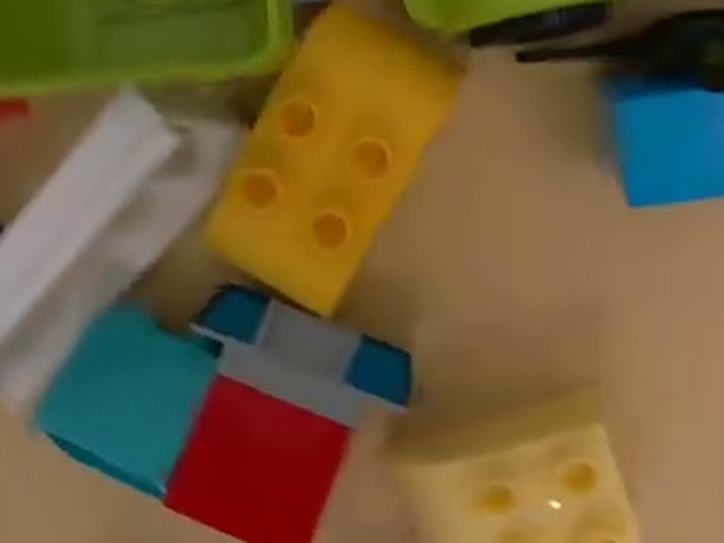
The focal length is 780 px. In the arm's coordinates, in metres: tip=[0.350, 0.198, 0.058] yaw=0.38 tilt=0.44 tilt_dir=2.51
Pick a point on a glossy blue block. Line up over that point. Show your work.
Glossy blue block: pixel (687, 143)
Going straight down, the gripper lands at: (433, 323)
Error right in the image: about 0.047 m
Error up in the image: about 0.040 m
Image right, in the arm's axes = (cos(yaw), sin(yaw)) = (cos(0.38), sin(0.38)) = (0.929, 0.371)
Image up, in the arm's axes = (-sin(yaw), cos(yaw)) = (-0.371, 0.929)
Move = error right * image right + error up * image up = 0.047 * (0.929, 0.371) + 0.040 * (-0.371, 0.929) = (0.029, 0.055) m
Goal = tip + move = (0.350, 0.198) + (0.029, 0.055) = (0.379, 0.253) m
Distance to move = sqrt(0.029^2 + 0.055^2) = 0.062 m
Already lined up (within 0.02 m)? 0.062 >= 0.02, so no
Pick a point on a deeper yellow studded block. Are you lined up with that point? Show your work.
Deeper yellow studded block: pixel (360, 100)
Going straight down, the gripper lands at: (433, 323)
Error right in the image: about -0.011 m
Error up in the image: about 0.050 m
Image right, in the arm's axes = (cos(yaw), sin(yaw)) = (cos(0.38), sin(0.38)) = (0.929, 0.371)
Image up, in the arm's axes = (-sin(yaw), cos(yaw)) = (-0.371, 0.929)
Move = error right * image right + error up * image up = -0.011 * (0.929, 0.371) + 0.050 * (-0.371, 0.929) = (-0.029, 0.042) m
Goal = tip + move = (0.350, 0.198) + (-0.029, 0.042) = (0.321, 0.240) m
Distance to move = sqrt((-0.029)^2 + 0.042^2) = 0.051 m
Lined up (within 0.02 m)? 0.051 >= 0.02, so no
